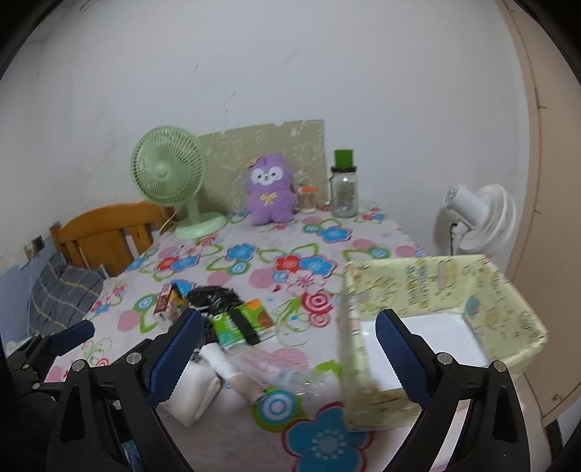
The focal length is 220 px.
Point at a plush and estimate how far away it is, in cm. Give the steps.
Position in the image: (269, 182)
Edges: (247, 191), (291, 186)
Size in pixels = sqrt((291 - 247)^2 + (191 - 186)^2) = 44 px
Actual size ≈ 12.5 cm
Distance = focal length * actual size / size in pixels = 220 * 12.5 / 44 = 62.5 cm
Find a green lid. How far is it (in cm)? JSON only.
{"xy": [344, 156], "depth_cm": 53.4}
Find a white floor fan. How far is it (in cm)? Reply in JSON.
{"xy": [479, 230], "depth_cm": 52.8}
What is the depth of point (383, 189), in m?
0.70
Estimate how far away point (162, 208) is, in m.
0.70
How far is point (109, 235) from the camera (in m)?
0.76
